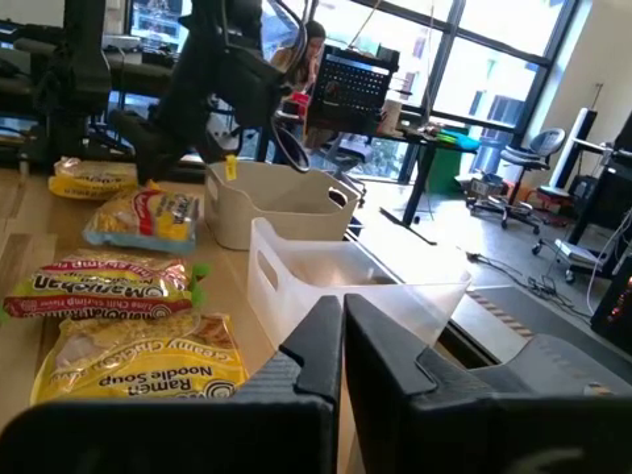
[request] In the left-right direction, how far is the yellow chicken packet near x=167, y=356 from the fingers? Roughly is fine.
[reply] left 10 centimeters
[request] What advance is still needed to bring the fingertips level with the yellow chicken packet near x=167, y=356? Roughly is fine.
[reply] 15 centimeters
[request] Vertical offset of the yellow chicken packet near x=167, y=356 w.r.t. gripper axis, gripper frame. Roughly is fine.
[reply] down 12 centimeters
